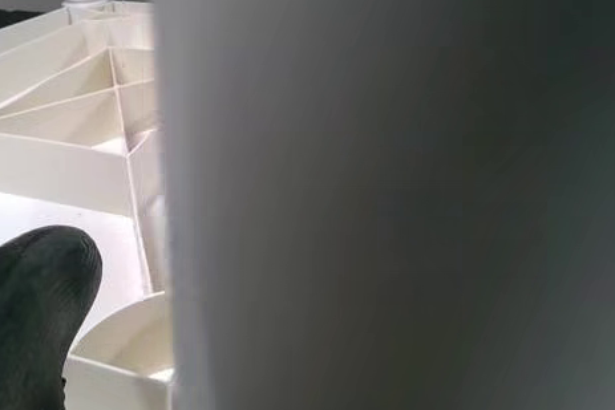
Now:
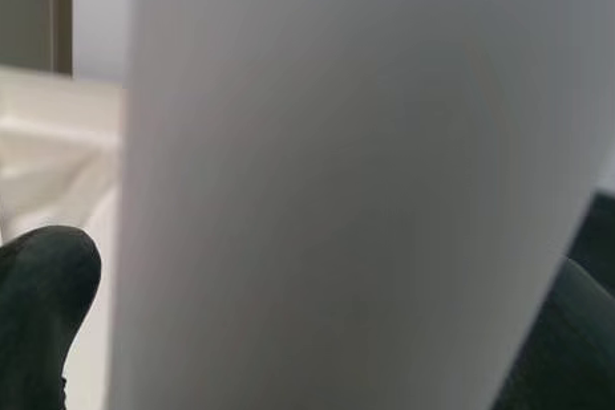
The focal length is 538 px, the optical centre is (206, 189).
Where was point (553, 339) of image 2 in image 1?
out of view
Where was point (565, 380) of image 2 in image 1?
out of view
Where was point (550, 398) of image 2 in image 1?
out of view
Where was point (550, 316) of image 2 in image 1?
out of view
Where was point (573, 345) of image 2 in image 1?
out of view
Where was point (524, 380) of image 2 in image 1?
out of view
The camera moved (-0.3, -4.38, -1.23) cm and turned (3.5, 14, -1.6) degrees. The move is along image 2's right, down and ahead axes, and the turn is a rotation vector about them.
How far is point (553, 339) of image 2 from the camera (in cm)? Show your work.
Match in image 1: out of view, so can't triangulate
Depth by eye ≈ 6.3 cm
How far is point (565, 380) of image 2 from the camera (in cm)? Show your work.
Match in image 1: out of view, so can't triangulate
Depth by eye ≈ 6.1 cm
